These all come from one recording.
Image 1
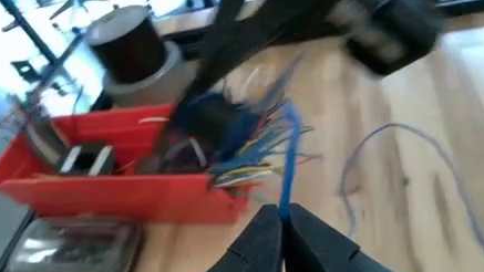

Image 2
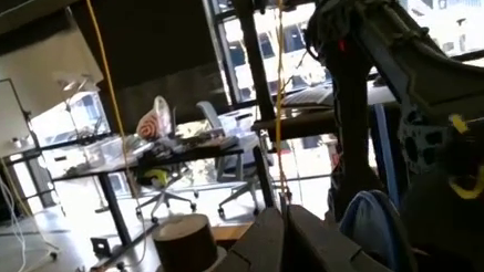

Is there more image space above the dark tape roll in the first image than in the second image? No
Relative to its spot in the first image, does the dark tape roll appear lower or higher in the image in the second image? Lower
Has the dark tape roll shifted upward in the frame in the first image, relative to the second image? Yes
